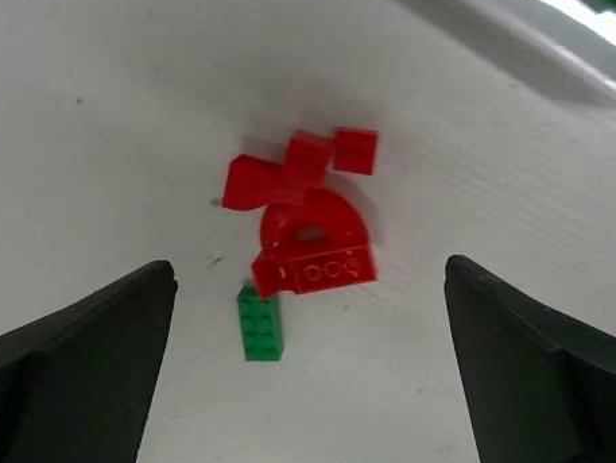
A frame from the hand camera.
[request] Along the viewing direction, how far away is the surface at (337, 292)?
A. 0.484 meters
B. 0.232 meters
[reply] B
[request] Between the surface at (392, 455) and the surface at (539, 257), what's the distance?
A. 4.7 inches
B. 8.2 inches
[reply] A
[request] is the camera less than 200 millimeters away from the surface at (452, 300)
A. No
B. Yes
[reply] B
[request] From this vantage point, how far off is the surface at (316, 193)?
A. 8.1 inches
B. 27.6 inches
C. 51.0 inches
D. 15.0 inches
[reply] A
